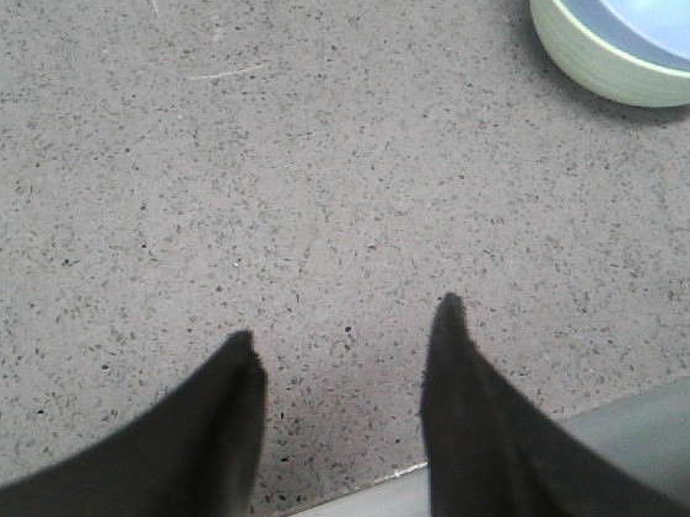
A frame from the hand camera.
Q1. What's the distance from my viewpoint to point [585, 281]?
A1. Around 0.284m.

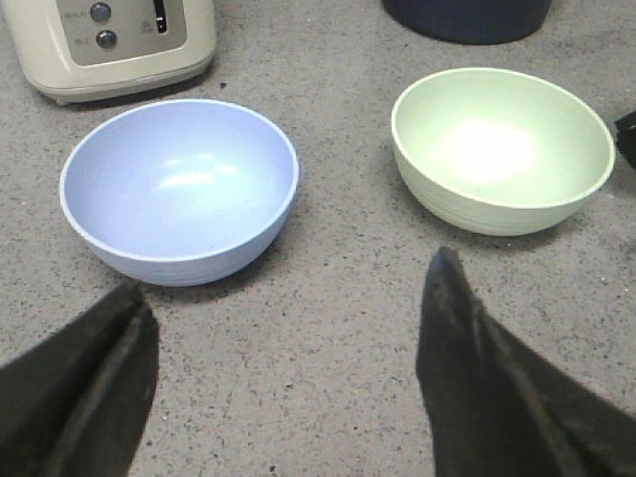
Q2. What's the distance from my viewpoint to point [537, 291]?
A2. Around 0.373m.

